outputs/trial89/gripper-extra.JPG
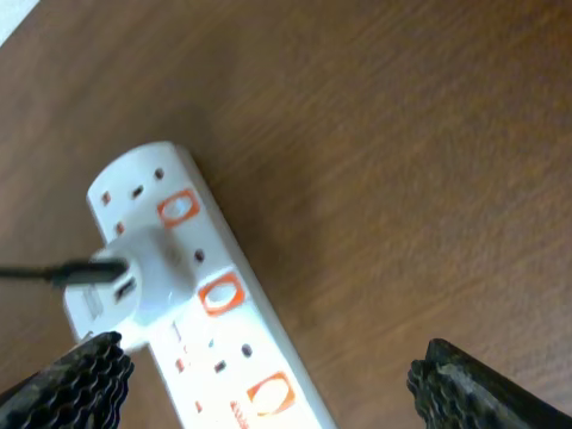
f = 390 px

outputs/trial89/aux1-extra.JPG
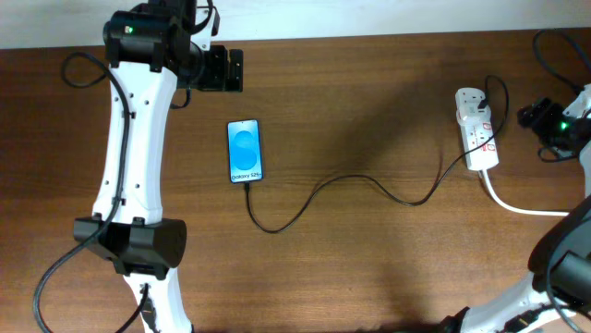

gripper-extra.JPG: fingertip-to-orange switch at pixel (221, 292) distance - 0.109 m
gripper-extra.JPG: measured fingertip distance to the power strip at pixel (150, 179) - 0.159 m
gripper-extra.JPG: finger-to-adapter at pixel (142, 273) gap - 0.104 m
